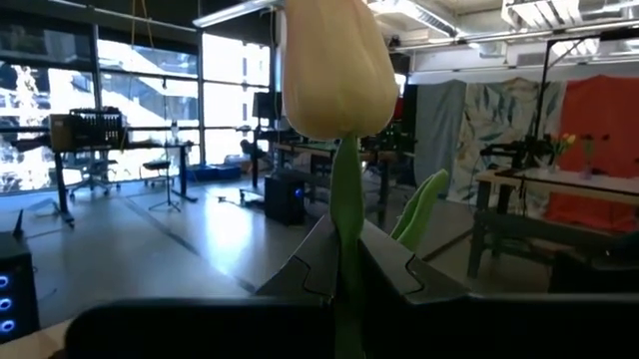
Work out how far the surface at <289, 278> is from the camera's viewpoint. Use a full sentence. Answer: By my estimate, the surface at <289, 278> is 0.2 ft from the camera.
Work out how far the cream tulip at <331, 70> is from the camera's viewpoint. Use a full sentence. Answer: By my estimate, the cream tulip at <331, 70> is 0.3 ft from the camera.
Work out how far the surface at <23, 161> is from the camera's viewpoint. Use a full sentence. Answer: By my estimate, the surface at <23, 161> is 12.2 ft from the camera.
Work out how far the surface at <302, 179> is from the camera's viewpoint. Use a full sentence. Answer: By my estimate, the surface at <302, 179> is 11.5 ft from the camera.
